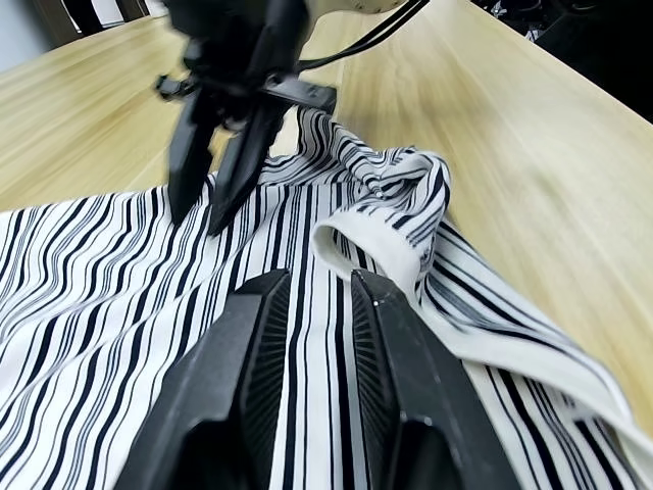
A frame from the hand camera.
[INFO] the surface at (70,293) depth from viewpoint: 16.9 centimetres
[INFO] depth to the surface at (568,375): 10.5 centimetres
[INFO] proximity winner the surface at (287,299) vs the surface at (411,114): the surface at (287,299)
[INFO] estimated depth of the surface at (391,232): 13.1 centimetres
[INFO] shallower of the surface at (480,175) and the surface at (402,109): the surface at (480,175)
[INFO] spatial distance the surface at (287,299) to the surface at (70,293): 15.1 centimetres
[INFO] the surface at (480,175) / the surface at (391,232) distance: 11.0 centimetres
